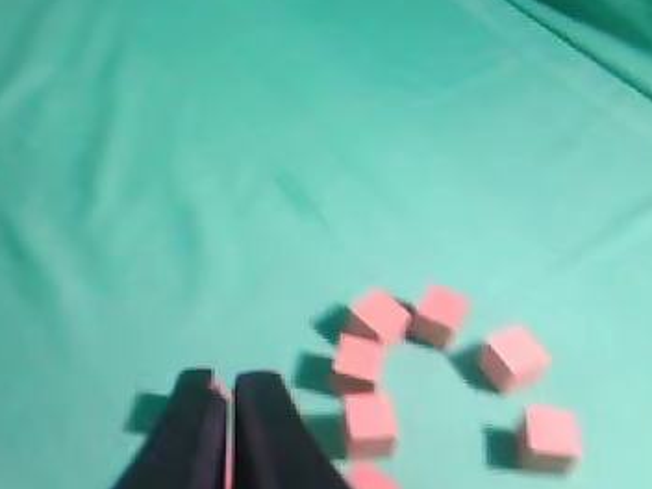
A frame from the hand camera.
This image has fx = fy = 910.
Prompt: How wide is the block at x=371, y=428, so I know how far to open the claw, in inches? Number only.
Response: 1.2

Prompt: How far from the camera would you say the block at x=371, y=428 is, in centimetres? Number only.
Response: 56.2

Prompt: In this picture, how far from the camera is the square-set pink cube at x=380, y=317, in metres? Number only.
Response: 0.630

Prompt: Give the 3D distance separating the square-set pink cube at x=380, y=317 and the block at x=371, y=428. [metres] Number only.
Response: 0.090

